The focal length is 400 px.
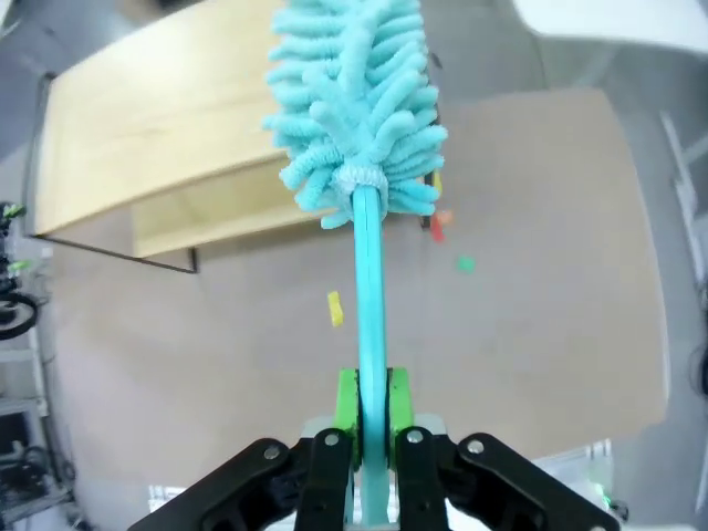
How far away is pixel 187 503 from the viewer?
0.08m

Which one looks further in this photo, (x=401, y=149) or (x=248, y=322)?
(x=248, y=322)

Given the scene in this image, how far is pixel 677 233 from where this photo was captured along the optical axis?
128.9cm

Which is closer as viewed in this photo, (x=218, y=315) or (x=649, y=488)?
(x=218, y=315)

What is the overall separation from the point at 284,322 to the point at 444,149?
1.246 ft

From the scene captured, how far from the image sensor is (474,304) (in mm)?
590

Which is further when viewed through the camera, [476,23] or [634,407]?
[476,23]

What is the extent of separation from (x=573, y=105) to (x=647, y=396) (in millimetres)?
525

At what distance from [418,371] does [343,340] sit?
126mm

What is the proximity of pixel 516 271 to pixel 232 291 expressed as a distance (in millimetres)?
460

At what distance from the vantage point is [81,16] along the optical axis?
76.95 inches

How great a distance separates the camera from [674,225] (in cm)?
129.5

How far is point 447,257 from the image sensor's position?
60.2 cm

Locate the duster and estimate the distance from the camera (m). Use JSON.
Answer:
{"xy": [354, 100], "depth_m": 0.136}

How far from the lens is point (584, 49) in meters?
1.42

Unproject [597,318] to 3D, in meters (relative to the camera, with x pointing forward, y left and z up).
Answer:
(0.557, -0.397, -0.070)

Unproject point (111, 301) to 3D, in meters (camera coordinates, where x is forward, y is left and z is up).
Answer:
(0.683, 0.471, -0.053)

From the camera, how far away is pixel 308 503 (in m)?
0.08
